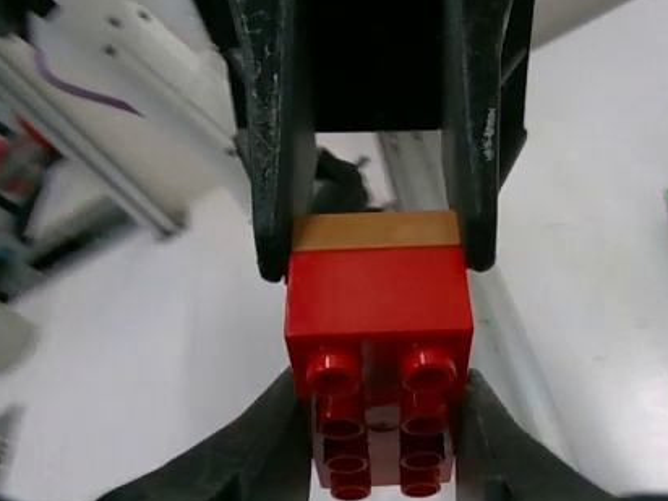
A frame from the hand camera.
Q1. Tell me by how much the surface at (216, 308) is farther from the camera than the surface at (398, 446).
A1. 57.6cm

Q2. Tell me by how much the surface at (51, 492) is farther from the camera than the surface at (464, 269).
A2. 54.5cm

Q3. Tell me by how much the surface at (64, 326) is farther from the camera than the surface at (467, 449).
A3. 75.5cm

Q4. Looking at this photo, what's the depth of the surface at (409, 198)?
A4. 67.4cm

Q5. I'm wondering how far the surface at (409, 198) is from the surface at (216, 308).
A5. 24.1cm

